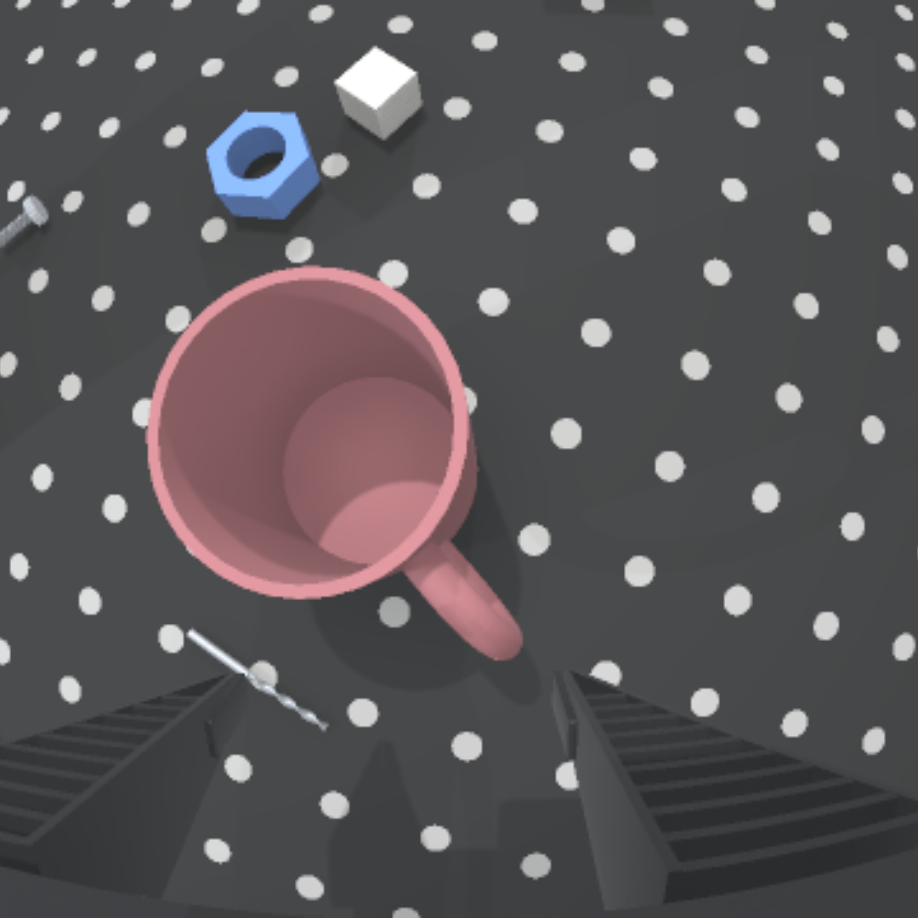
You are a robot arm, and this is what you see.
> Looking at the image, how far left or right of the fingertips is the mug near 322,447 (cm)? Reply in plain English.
Seen from the wrist camera, the mug near 322,447 is offset from the fingertips by 3.7 centimetres left.
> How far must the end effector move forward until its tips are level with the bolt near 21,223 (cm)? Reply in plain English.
To be level with the bolt near 21,223, the gripper must still advance 14.5 centimetres.
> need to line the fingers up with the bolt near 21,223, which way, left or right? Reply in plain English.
With the gripper as reference, the bolt near 21,223 sits to the left.
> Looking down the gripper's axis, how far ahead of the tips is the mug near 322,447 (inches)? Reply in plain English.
Projected onto the approach axis, the distance from the fingertips to the mug near 322,447 comes to 4.7 inches.
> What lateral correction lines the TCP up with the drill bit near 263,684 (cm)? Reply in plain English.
The lateral offset of the drill bit near 263,684 from the gripper fingertips is 6.0 centimetres left.
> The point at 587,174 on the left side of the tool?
no
